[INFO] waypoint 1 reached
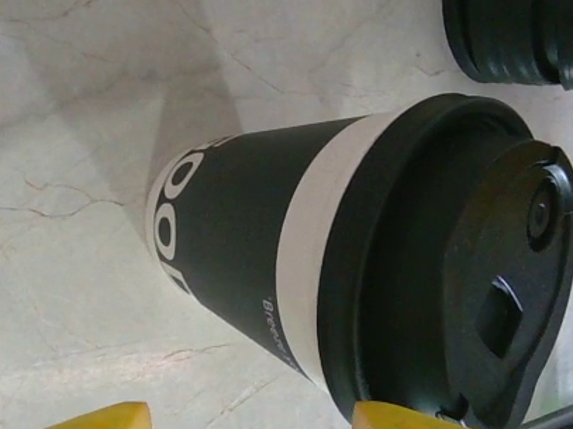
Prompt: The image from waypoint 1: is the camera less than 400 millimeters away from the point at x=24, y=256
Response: Yes.

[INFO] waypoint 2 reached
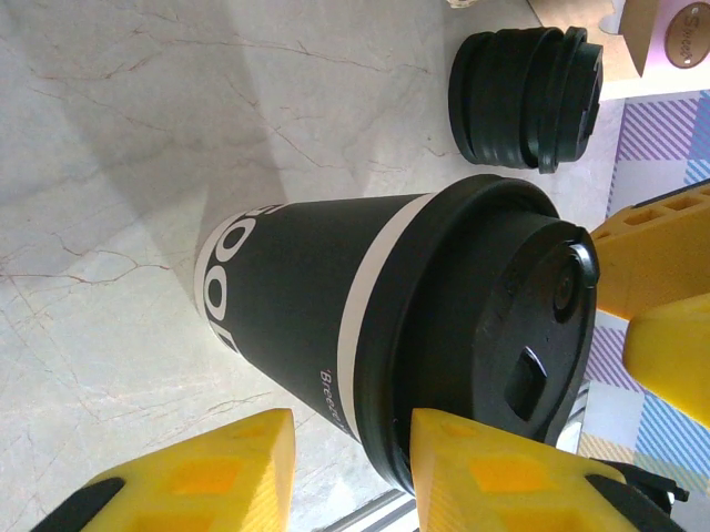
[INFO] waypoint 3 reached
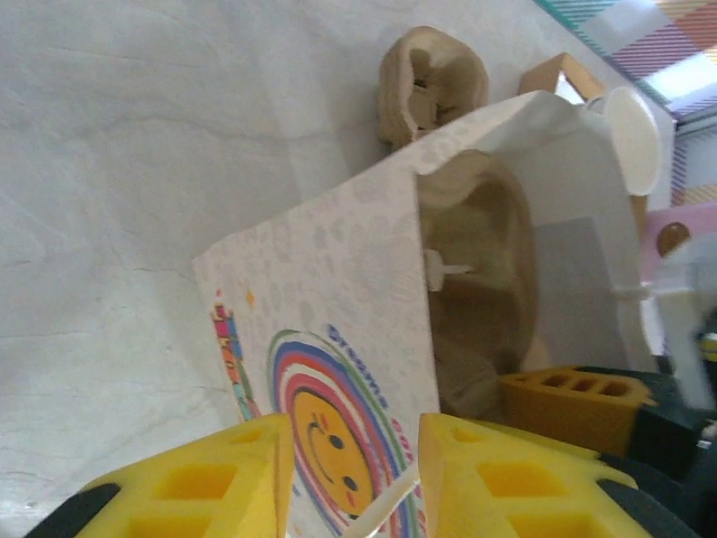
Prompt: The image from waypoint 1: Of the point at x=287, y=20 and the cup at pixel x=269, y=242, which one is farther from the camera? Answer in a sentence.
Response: The point at x=287, y=20 is the more distant one.

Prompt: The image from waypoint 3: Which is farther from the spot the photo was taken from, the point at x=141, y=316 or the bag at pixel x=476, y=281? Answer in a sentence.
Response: I'd go with the point at x=141, y=316.

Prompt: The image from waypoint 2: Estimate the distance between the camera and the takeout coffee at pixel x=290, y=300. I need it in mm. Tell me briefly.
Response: Somewhere near 118 millimeters.

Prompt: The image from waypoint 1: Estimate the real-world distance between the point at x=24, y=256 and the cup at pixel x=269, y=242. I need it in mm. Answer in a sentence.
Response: I'd say 97 millimeters.

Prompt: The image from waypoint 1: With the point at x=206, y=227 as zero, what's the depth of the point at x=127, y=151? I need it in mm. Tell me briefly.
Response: Approximately 39 millimeters.

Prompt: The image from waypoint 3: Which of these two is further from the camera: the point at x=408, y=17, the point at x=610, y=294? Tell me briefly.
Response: Probably the point at x=408, y=17.

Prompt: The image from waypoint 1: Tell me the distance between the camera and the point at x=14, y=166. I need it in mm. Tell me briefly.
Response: Around 175 millimeters.

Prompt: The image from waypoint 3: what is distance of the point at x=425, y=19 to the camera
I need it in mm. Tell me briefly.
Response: Looks like 486 millimeters.

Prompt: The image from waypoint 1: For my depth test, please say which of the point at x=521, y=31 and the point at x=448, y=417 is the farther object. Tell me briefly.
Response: Farther: the point at x=521, y=31

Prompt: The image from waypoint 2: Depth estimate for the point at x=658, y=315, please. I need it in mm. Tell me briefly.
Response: Close to 87 millimeters.

